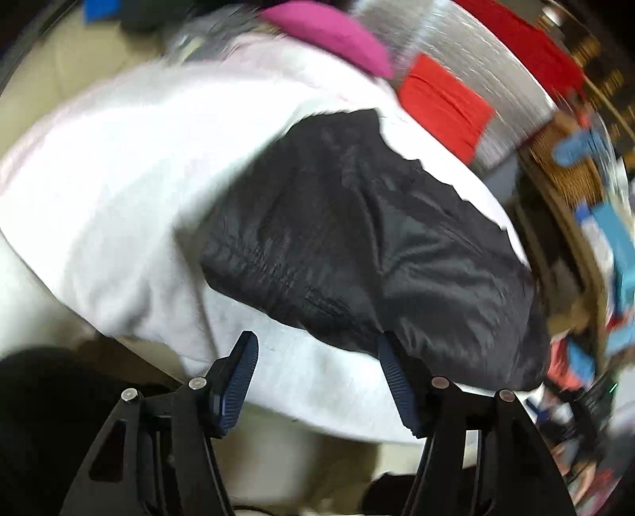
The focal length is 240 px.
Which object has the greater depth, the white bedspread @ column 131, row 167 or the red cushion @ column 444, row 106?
The red cushion is further away.
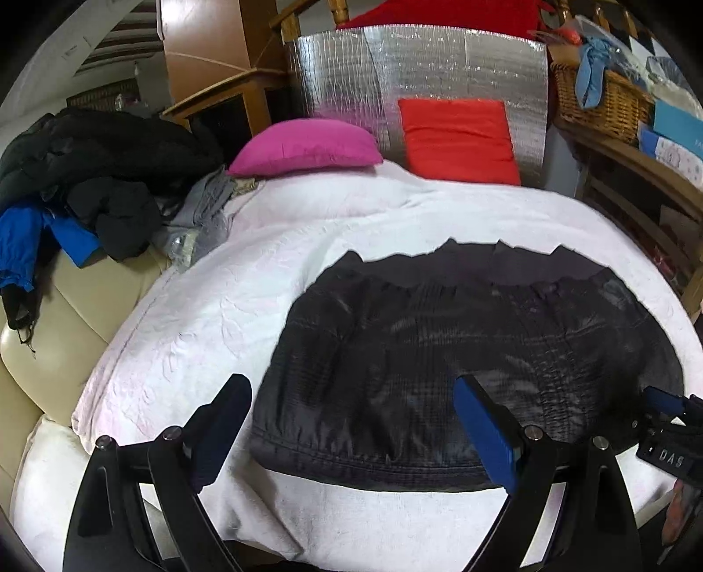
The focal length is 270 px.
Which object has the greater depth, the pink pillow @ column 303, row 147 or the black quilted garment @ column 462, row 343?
The pink pillow is further away.
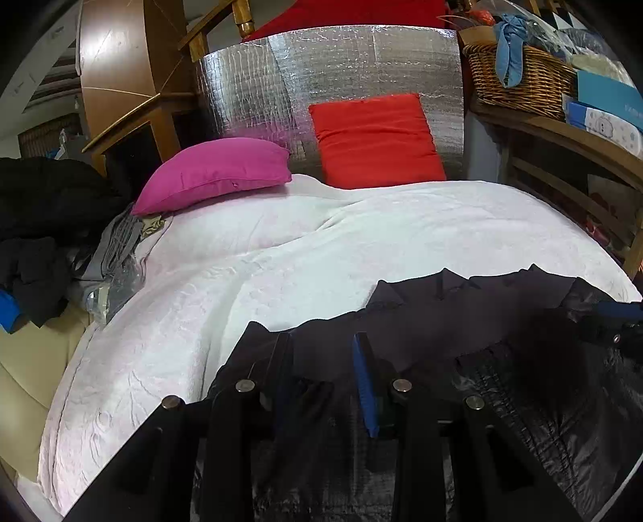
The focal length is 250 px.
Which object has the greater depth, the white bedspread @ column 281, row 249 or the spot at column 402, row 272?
The white bedspread @ column 281, row 249 is further away.
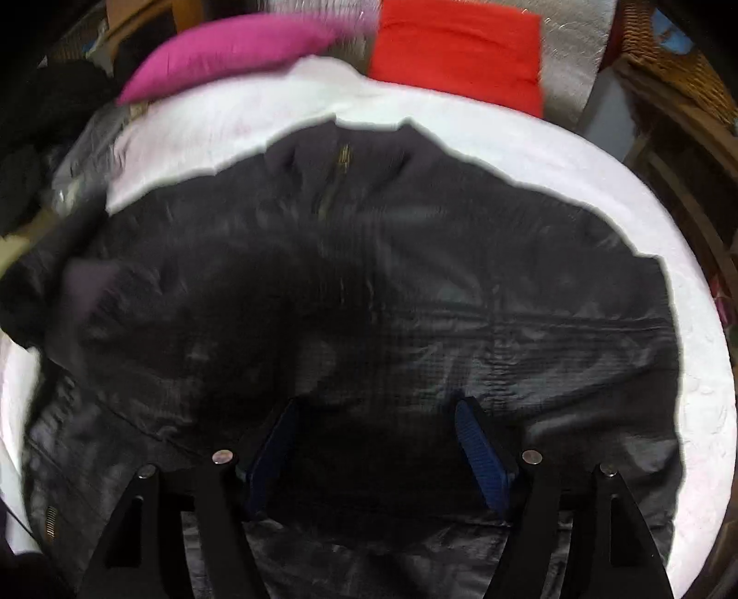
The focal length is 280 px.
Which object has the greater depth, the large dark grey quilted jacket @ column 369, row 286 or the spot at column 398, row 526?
The large dark grey quilted jacket @ column 369, row 286 is further away.
